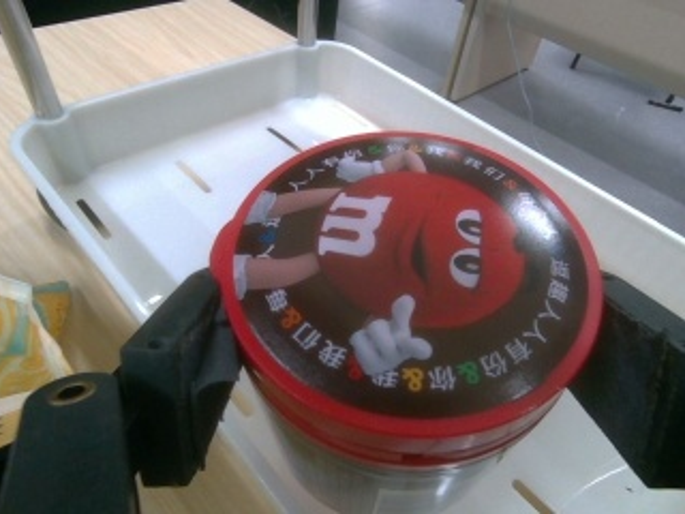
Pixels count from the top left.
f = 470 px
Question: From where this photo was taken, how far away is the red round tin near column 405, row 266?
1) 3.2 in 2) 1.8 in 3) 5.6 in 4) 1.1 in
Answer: 1)

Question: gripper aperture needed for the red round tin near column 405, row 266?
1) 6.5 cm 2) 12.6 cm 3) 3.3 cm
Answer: 1)

